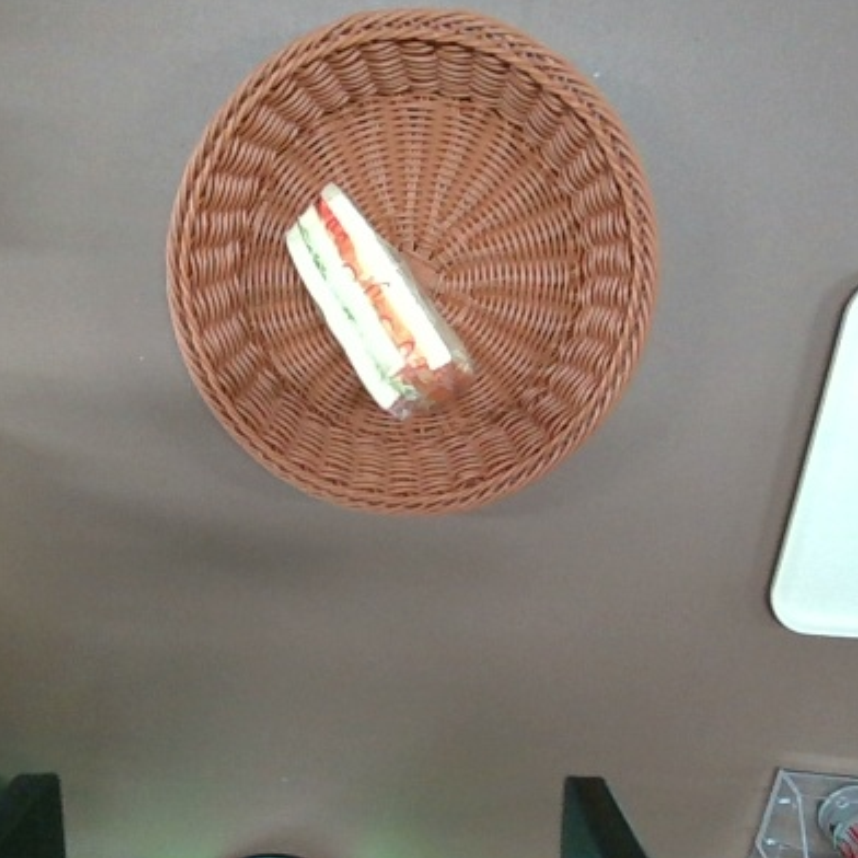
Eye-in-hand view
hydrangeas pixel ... No hydrangeas in view.
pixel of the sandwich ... 377,303
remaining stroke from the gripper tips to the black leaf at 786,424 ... Not in frame.
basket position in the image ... 552,397
